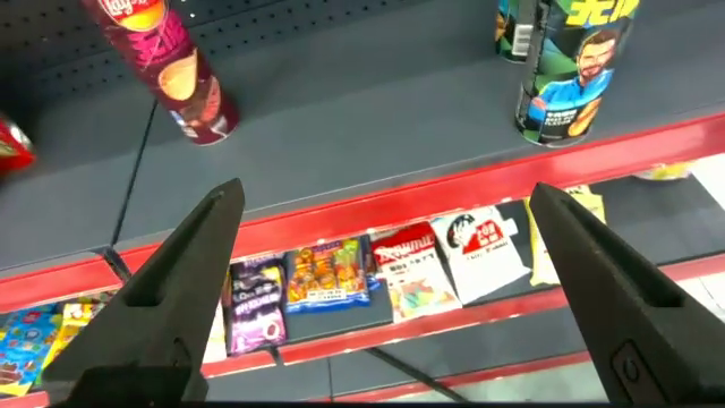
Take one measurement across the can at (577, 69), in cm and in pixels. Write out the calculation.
Physical span ≈ 6.1 cm
Endpoints: (527, 60), (610, 76)
Apparent span = √((610 − 527)² + (76 − 60)²) = 85 px
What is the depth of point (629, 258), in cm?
9.0
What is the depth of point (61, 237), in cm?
39.5
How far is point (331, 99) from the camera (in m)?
0.428
